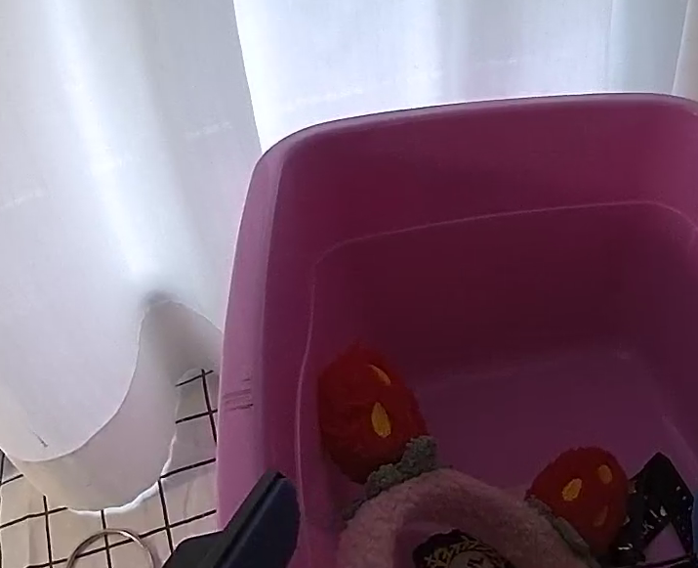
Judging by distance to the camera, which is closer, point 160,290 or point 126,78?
point 126,78

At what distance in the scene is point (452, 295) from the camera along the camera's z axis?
350mm

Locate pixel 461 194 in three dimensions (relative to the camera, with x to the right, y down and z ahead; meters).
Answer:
(0.059, -0.048, 0.315)

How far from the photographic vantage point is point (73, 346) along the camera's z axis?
0.304 m

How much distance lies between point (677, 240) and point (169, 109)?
286 millimetres

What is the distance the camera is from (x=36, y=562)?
0.336m

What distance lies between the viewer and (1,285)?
25.9cm

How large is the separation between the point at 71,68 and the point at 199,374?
241 millimetres

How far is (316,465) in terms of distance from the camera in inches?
8.70

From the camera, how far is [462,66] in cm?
31.5

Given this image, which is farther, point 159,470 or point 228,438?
point 159,470

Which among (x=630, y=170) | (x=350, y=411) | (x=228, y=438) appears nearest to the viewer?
(x=228, y=438)

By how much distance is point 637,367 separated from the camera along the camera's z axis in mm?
369

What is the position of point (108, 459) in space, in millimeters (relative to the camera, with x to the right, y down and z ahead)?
(-153, 102, 337)

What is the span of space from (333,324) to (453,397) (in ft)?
0.370

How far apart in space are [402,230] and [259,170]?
9.0 cm

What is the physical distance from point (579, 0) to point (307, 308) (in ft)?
0.729

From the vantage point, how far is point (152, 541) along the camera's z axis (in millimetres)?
342

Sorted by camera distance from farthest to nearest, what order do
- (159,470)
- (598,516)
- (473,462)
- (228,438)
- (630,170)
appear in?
(159,470) → (473,462) → (630,170) → (598,516) → (228,438)

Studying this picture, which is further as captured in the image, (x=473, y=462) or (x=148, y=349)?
(x=148, y=349)

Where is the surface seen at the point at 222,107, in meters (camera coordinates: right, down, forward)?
(-0.062, -0.082, 0.269)

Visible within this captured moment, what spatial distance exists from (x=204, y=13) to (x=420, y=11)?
0.410 ft

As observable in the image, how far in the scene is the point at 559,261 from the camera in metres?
0.341
